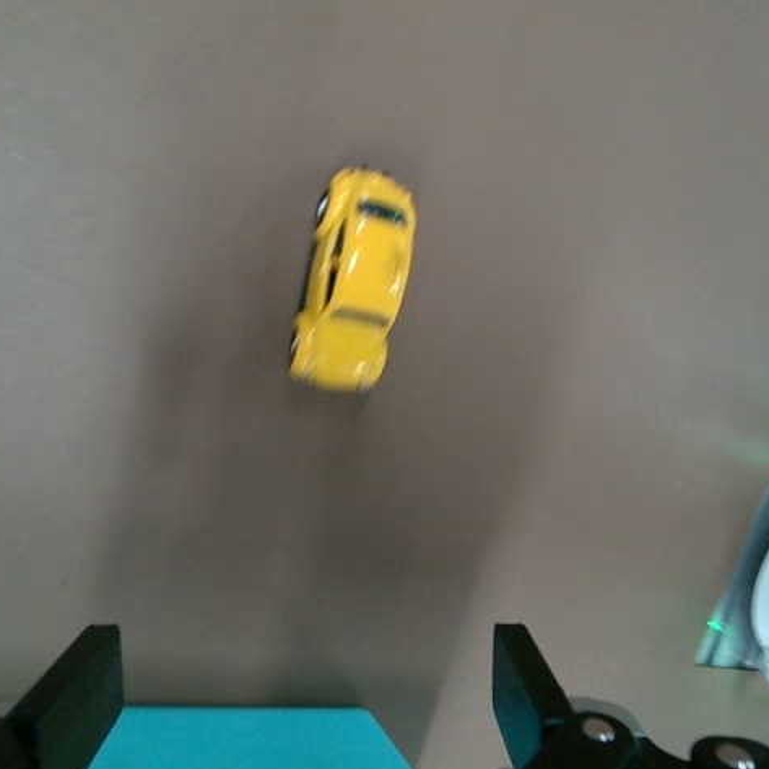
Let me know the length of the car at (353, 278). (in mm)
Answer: 106
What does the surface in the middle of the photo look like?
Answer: It is a plain, smooth, greyish-brown surface with soft shadows on it.
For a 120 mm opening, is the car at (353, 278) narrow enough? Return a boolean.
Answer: true
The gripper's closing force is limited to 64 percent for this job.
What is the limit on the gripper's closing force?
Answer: The closing force is limited to 64 percent.
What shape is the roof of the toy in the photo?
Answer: The roof is rounded, with a smooth curve.
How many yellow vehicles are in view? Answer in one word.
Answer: One
